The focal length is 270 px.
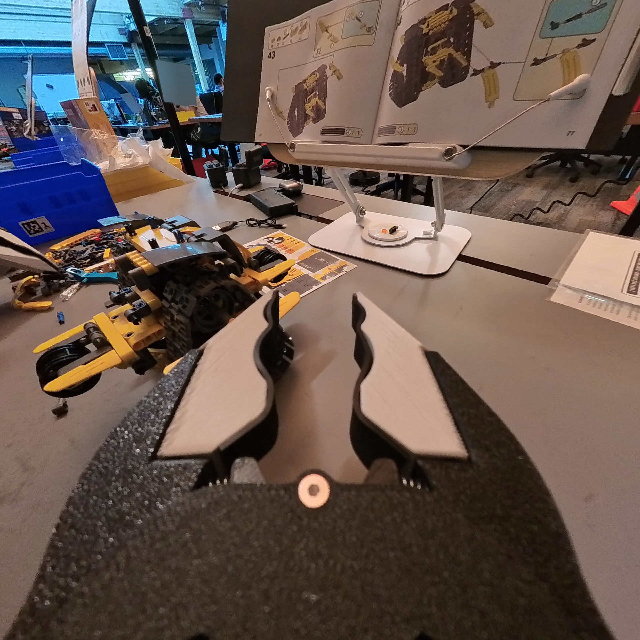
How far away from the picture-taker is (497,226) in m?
0.44

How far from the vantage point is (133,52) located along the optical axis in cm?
496.1

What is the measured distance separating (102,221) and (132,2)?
1.69 m

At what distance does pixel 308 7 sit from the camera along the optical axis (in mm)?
299

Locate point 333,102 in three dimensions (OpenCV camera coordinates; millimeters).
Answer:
(15, -241, 297)

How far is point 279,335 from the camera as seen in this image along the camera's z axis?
0.755ft

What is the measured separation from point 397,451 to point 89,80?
4.950 feet

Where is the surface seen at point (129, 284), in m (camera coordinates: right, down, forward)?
(-0.161, -0.030, 0.226)

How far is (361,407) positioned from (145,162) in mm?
974

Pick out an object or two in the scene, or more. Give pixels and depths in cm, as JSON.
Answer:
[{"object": "grey table", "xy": [493, 340], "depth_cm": 25.7}, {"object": "open instruction booklet", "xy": [415, 69], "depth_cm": 24.5}, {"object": "white stand", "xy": [391, 239], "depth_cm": 41.0}]

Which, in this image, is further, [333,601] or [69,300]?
[69,300]

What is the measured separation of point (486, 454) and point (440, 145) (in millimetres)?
277

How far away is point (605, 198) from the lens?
2.37 m

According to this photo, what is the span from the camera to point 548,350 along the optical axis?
243 mm

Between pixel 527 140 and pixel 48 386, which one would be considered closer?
pixel 48 386

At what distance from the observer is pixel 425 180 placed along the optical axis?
3175 millimetres

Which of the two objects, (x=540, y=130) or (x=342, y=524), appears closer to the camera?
(x=342, y=524)

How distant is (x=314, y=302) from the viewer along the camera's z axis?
324mm
